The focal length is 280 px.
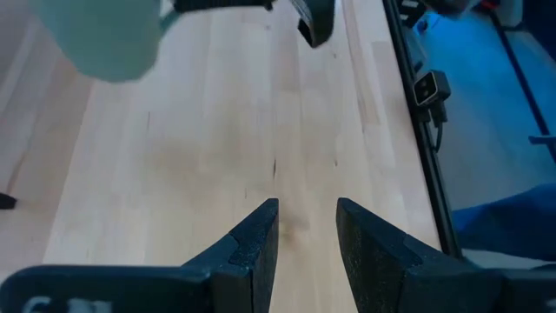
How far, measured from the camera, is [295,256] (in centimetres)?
33.5

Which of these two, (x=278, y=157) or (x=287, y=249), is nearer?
(x=287, y=249)

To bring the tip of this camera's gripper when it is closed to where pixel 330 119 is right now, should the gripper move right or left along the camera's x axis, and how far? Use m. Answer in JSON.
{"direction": "right", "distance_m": 0.065}

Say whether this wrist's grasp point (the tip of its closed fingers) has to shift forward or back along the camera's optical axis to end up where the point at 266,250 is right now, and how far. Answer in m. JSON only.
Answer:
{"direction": "back", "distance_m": 0.037}

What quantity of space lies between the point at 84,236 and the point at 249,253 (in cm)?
31.0

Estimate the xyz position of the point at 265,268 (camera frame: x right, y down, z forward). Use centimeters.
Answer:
(-0.4, 2.8, 7.3)

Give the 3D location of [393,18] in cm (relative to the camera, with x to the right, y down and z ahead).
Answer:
(22.2, -27.7, 54.9)

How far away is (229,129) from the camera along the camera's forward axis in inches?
14.89

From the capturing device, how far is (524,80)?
197.5 centimetres

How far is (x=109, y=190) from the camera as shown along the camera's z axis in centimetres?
31.5

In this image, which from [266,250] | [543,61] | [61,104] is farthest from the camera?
[543,61]

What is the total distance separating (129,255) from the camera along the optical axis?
0.970 feet

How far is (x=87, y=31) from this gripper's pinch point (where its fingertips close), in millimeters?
195

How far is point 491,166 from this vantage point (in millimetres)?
1594

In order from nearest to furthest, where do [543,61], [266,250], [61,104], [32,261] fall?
[266,250] → [32,261] → [61,104] → [543,61]

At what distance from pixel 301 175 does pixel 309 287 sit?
0.137 meters

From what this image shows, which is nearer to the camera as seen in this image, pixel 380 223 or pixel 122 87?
pixel 380 223

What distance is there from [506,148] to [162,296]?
2146 millimetres

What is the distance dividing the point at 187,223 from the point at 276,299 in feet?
0.434

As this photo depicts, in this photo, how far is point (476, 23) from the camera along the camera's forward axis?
83.06 inches

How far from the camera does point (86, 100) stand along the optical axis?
34.8 cm

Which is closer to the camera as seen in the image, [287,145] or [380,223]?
[380,223]

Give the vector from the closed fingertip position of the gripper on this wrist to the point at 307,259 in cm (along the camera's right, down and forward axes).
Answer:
(2.3, 10.1, 22.7)

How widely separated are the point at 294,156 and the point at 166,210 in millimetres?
175

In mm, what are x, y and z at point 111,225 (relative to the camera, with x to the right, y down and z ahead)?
(-183, 72, 302)

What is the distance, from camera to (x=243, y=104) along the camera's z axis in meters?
0.397

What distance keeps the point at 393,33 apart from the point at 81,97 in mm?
530
